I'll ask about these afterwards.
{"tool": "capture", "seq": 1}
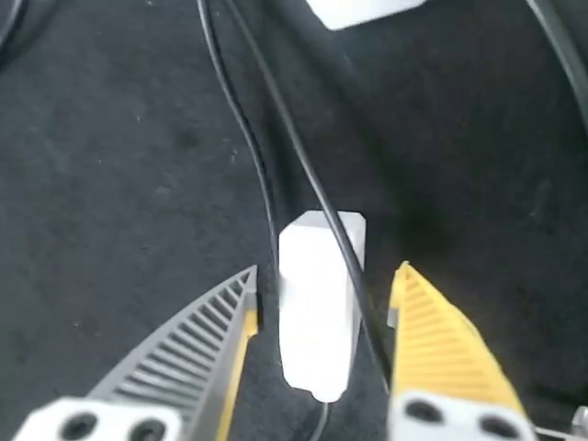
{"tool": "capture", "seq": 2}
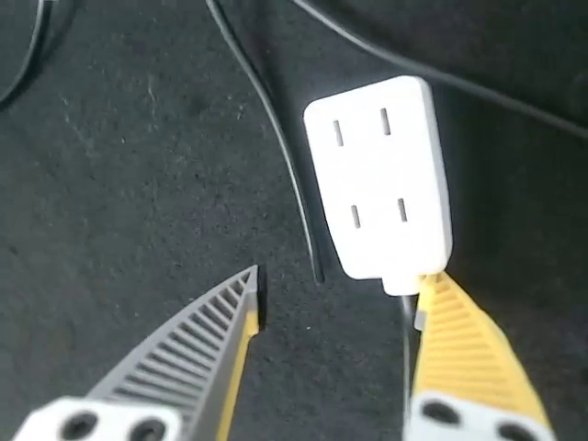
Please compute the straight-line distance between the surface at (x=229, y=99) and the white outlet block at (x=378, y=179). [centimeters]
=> The distance from the surface at (x=229, y=99) to the white outlet block at (x=378, y=179) is 6.7 cm.
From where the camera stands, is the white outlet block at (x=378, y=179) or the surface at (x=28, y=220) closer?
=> When the white outlet block at (x=378, y=179) and the surface at (x=28, y=220) are compared by distance to the camera, the closer is the white outlet block at (x=378, y=179).
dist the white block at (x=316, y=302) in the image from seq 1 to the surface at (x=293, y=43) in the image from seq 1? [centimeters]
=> The white block at (x=316, y=302) in the image from seq 1 and the surface at (x=293, y=43) in the image from seq 1 are 8.0 cm apart.
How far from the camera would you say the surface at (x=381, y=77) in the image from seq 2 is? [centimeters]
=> The range from the camera to the surface at (x=381, y=77) in the image from seq 2 is 12.1 cm.
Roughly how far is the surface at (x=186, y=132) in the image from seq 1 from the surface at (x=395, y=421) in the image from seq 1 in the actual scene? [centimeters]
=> The 3D distance between the surface at (x=186, y=132) in the image from seq 1 and the surface at (x=395, y=421) in the image from seq 1 comes to 11.4 cm.
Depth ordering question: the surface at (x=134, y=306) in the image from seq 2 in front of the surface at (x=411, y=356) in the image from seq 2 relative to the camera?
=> No.
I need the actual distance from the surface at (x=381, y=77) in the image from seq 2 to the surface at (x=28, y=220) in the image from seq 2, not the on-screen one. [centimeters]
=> The distance from the surface at (x=381, y=77) in the image from seq 2 to the surface at (x=28, y=220) in the image from seq 2 is 17.9 cm.
